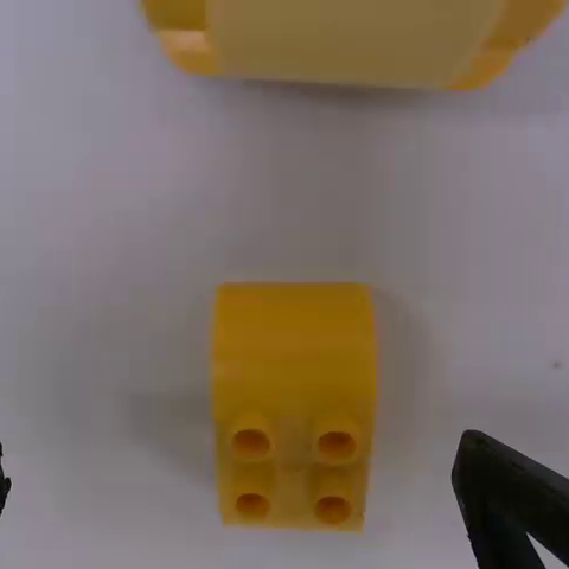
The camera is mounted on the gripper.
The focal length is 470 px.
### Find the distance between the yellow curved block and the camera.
8.5 cm.

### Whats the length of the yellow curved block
5.1 cm.

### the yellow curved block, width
3.0 cm.

